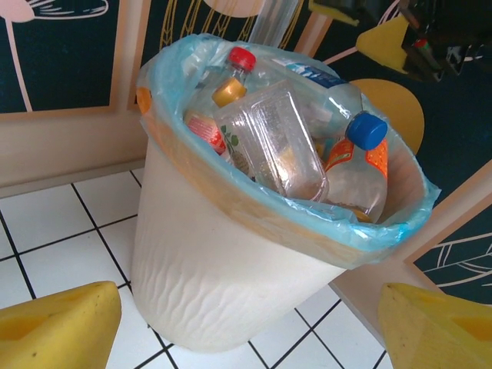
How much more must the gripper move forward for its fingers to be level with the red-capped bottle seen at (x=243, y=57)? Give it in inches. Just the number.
11.2

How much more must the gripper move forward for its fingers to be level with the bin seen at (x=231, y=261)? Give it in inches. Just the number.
4.3

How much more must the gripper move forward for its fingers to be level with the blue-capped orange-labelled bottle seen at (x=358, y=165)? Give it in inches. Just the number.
7.1

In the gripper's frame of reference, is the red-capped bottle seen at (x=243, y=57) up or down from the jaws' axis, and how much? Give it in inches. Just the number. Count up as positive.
2.0

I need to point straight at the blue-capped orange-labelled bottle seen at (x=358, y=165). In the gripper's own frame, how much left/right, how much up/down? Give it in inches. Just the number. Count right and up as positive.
(3.9, -1.2)

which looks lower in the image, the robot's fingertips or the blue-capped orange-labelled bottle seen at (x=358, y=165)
the robot's fingertips

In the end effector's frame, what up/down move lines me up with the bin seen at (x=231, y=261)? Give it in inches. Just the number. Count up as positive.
-3.1

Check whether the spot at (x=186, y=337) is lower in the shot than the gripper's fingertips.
yes

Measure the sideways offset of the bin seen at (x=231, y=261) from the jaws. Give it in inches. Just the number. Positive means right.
-0.5

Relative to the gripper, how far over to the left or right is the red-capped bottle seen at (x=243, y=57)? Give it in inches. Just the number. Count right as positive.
-0.2

